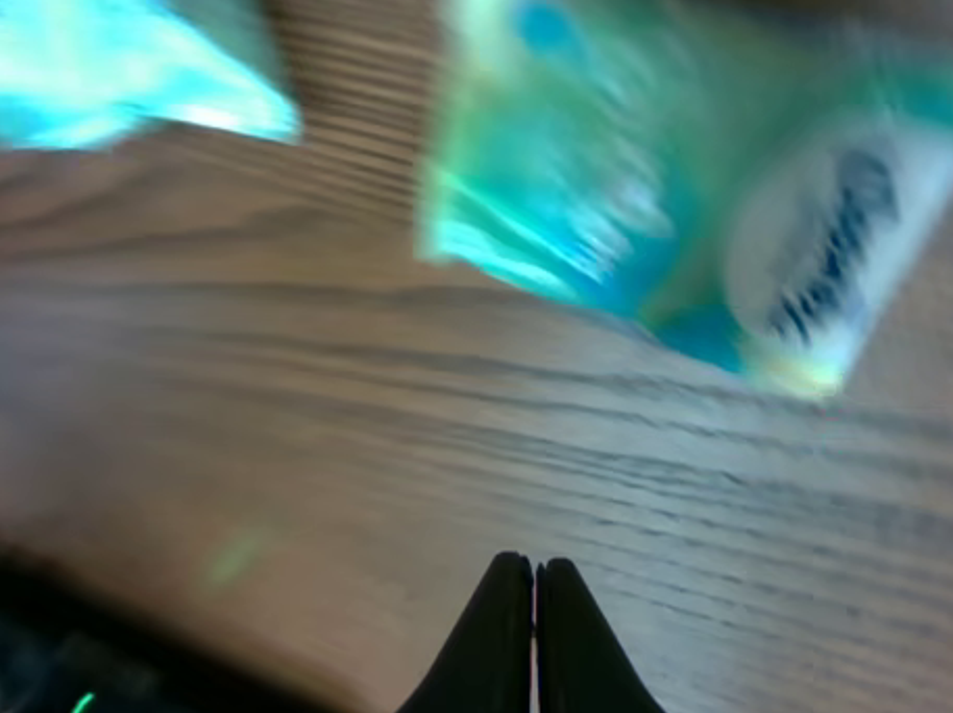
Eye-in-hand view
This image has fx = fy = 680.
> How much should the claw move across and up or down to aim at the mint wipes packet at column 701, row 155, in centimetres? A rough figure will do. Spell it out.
right three centimetres and up five centimetres
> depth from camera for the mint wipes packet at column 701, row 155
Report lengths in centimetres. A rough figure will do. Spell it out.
twelve centimetres
